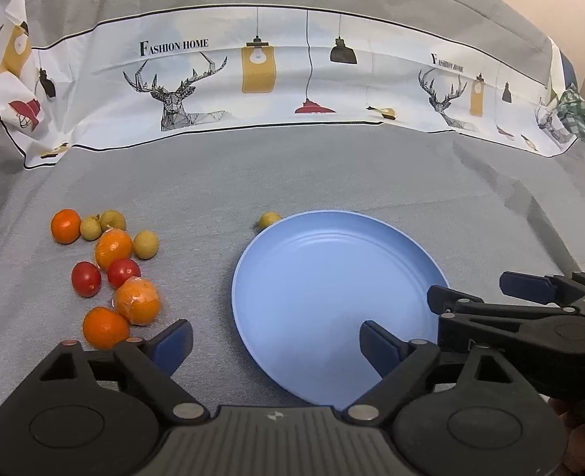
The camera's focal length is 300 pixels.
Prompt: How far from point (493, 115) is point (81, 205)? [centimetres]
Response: It's about 102.4 cm.

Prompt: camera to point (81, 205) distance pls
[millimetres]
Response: The depth is 299 mm.

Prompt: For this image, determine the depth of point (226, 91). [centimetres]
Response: It's about 49.1 cm away.

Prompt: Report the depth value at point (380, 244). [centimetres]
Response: Somewhere near 30.5 cm.

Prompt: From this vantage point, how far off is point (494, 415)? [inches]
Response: Roughly 1.9 in.

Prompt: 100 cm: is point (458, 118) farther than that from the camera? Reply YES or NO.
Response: NO

